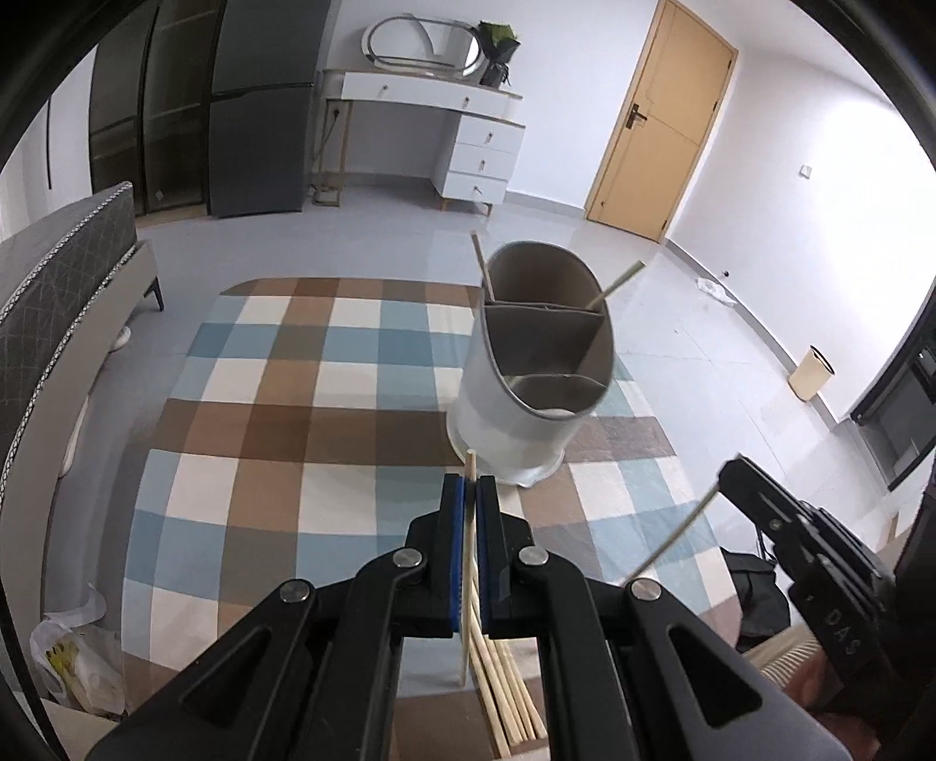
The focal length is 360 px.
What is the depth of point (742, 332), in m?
1.796
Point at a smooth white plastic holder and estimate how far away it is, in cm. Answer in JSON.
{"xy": [509, 428], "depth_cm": 25.3}
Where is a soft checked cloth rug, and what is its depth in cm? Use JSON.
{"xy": [281, 422], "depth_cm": 30.1}
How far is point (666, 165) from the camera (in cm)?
205.2
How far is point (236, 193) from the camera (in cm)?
120.0
